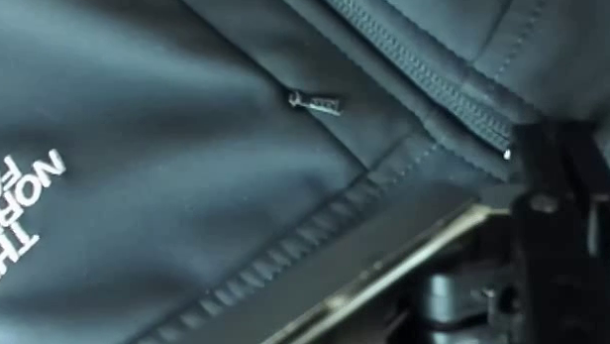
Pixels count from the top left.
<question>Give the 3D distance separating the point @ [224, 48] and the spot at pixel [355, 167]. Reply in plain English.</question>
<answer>Between the point @ [224, 48] and the spot at pixel [355, 167], the distance is 4.7 cm.</answer>
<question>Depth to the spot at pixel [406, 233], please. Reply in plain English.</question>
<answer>In camera coordinates, the spot at pixel [406, 233] has a depth of 12.2 cm.</answer>
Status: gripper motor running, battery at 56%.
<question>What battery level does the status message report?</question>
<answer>The status message reports a battery level of 56%.</answer>
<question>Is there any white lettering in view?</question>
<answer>Yes, at the left edge</answer>
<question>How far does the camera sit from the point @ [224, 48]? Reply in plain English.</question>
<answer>The z-distance from the camera to the point @ [224, 48] is 19.8 cm.</answer>
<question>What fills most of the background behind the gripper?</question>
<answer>Smooth, dark fabric with stitched seams fills most of the background.</answer>
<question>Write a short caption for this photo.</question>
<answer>Close-up of a dark zippered jacket</answer>
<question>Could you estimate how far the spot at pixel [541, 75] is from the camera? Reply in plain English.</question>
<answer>The estimated depth of the spot at pixel [541, 75] from the camera is 16.4 cm.</answer>
